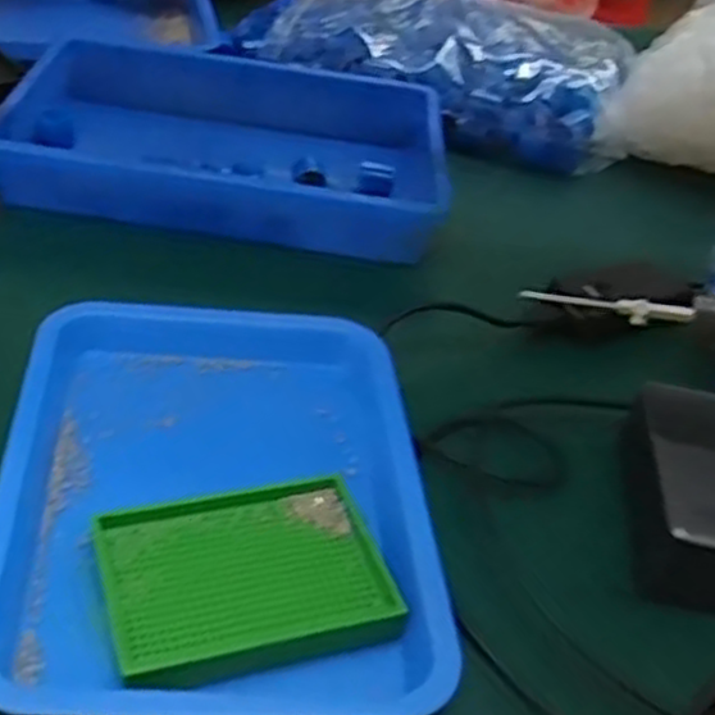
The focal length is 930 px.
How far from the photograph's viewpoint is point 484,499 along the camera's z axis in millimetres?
544

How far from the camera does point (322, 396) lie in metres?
0.605

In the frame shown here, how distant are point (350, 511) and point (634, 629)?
15.6 cm

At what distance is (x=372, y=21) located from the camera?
3.168 feet

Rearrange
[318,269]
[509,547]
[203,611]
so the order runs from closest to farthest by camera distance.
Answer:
[203,611], [509,547], [318,269]

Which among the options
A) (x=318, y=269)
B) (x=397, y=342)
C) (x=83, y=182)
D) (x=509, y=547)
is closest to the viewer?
(x=509, y=547)

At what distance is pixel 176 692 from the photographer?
1.374 feet

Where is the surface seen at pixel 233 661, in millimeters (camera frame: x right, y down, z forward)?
(-58, 140, 444)

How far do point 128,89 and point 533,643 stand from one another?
2.234ft

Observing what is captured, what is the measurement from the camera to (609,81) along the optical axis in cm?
91.4

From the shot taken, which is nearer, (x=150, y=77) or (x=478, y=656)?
(x=478, y=656)

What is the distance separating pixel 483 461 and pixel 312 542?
0.418 ft

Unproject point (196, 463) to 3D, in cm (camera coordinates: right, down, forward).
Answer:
(-9.6, 6.3, 55.7)

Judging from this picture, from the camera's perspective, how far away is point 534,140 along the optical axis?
0.935 metres

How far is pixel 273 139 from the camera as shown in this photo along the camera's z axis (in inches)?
32.99

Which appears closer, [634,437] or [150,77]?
[634,437]

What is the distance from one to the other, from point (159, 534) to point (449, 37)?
26.19 inches

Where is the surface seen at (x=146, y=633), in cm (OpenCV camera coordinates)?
(-9.9, 12.8, 44.1)

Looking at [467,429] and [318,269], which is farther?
[318,269]

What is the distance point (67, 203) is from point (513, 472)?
41.3 cm

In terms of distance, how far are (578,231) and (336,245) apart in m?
0.353

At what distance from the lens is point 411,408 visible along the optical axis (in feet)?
1.995

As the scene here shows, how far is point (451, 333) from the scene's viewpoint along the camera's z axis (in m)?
0.657
